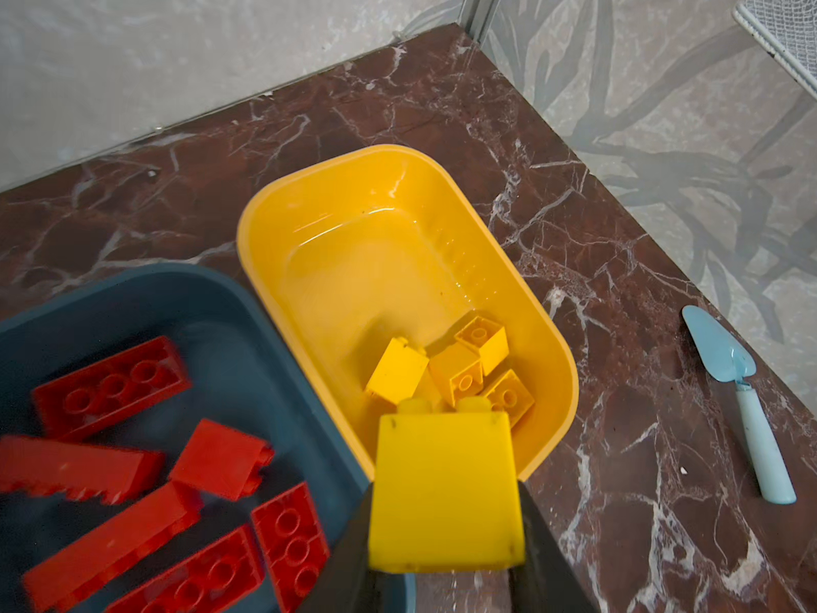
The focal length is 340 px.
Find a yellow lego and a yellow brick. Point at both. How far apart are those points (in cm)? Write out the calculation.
Yellow lego: at (445, 499), depth ≈ 7.4 cm
Yellow brick: at (455, 364), depth ≈ 26.8 cm
Difference across the image ≈ 0.8 cm
Depth difference = 26.8 - 7.4 = 19.4 cm
Distance = √(difference across the image² + depth difference²) = √(0.8² + 19.4²) = 19.4 cm
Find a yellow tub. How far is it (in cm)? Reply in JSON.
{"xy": [373, 258], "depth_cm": 30.3}
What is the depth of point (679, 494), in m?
0.324
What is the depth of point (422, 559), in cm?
6.9
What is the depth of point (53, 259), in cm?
23.4
